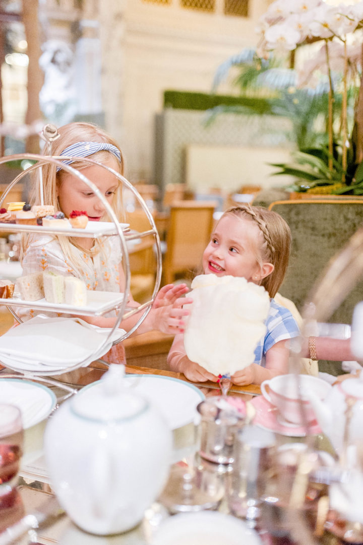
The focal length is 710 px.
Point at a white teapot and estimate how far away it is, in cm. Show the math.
Position in the image: (108, 455)
Endpoints: (105, 533), (111, 365)
Apparent span = sqrt((111 - 105)**2 + (533 - 365)**2) = 168 px
Actual span ~ 17.2 cm
Distance = focal length * actual span / apparent span = 710 * 17.2 / 168 = 72.7 cm
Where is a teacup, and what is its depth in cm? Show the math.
Position in the image: (294, 396)
Endpoints: (261, 392), (324, 398)
Apparent span = sqrt((324 - 261)**2 + (398 - 392)**2) = 63 px
Actual span ~ 8.2 cm
Distance = focal length * actual span / apparent span = 710 * 8.2 / 63 = 92.4 cm
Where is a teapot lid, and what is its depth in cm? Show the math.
Position in the image: (109, 398)
Endpoints: (71, 403), (145, 399)
Apparent span = sqrt((145 - 71)**2 + (403 - 399)**2) = 74 px
Actual span ~ 7.6 cm
Distance = focal length * actual span / apparent span = 710 * 7.6 / 74 = 72.9 cm
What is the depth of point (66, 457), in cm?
71.4
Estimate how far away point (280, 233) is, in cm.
127.1
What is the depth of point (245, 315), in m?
0.91
